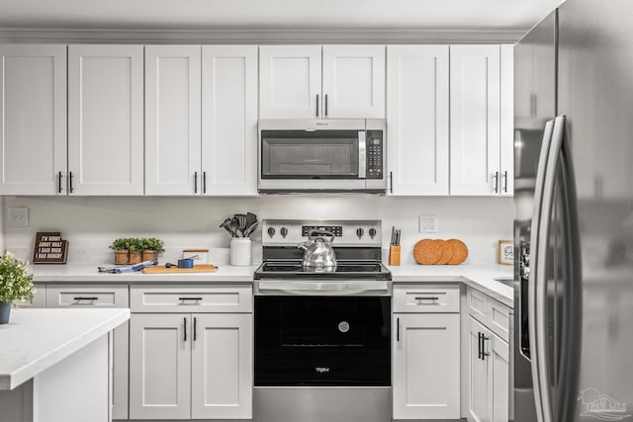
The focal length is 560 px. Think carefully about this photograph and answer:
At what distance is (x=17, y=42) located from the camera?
368 centimetres

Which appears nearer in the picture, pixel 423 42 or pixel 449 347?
pixel 449 347

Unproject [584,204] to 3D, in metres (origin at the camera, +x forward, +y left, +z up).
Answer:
(1.21, -0.57, 0.01)

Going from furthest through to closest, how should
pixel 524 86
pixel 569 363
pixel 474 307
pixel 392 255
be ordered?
pixel 392 255 → pixel 474 307 → pixel 524 86 → pixel 569 363

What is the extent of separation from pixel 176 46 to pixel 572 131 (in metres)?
2.66

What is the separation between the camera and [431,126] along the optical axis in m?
3.40

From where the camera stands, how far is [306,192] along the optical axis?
11.1 ft

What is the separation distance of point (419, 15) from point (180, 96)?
4.97 feet

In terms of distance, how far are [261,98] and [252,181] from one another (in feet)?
1.64

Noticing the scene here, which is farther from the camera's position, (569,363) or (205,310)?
(205,310)

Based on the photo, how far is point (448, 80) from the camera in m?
3.39

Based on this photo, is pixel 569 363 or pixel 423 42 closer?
pixel 569 363

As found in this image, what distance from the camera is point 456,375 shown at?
123 inches

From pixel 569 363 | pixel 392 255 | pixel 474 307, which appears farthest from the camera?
pixel 392 255

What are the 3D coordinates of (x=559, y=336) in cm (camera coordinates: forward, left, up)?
(128, -55, -29)

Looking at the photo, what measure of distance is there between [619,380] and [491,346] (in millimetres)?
1533

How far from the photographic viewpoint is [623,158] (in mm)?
1104

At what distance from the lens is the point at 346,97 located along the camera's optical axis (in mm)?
3396

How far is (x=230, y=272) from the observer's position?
3.23 m

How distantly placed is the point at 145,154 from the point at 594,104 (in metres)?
2.71

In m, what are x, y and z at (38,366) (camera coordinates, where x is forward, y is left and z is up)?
(1.30, 0.64, -0.36)

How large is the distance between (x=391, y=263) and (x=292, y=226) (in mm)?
678

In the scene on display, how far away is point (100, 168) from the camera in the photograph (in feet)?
11.1
